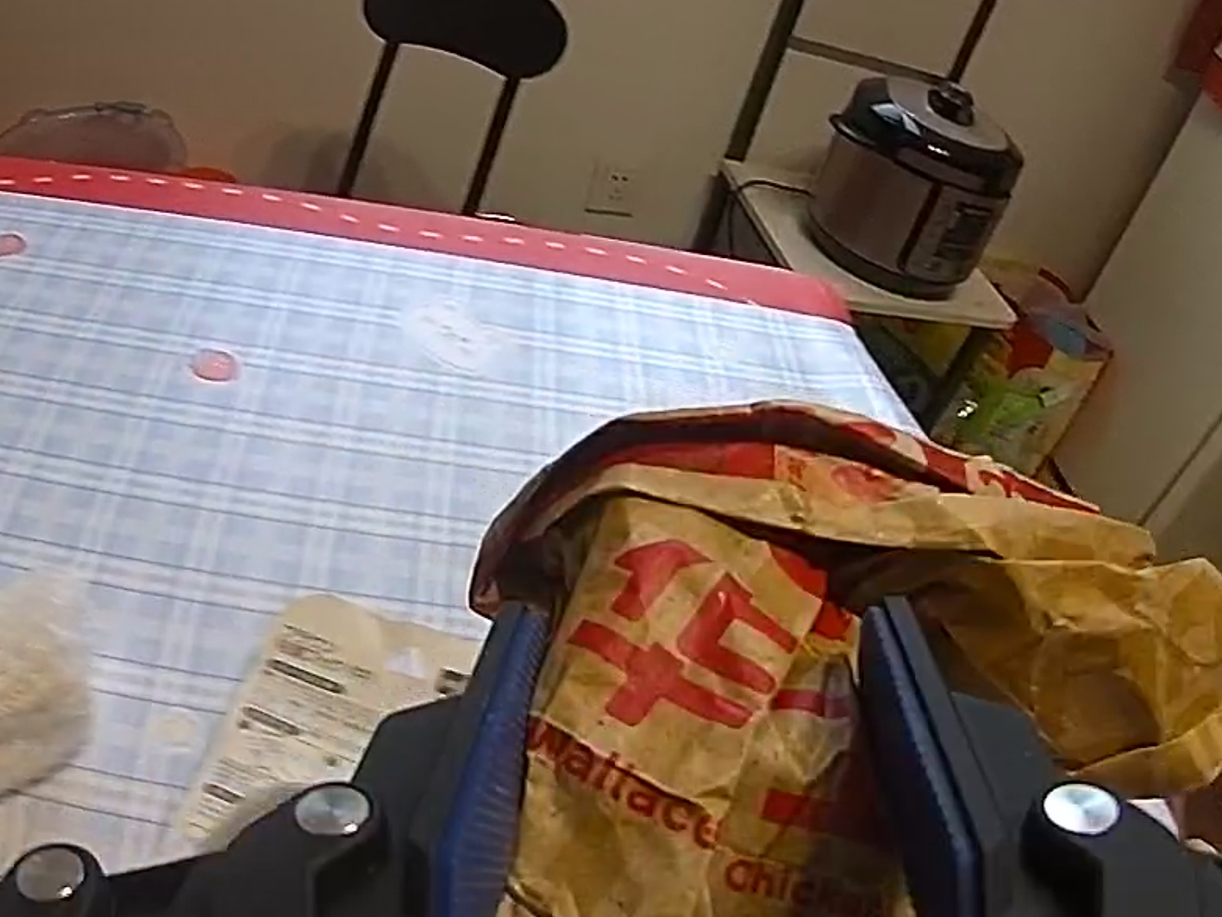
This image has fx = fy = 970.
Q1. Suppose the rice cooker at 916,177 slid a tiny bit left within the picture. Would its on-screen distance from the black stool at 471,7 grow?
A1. no

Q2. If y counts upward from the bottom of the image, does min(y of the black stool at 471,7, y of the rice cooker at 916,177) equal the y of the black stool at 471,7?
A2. no

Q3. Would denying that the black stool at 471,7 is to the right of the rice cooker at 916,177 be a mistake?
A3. no

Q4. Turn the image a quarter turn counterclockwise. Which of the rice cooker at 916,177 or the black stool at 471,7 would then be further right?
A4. the rice cooker

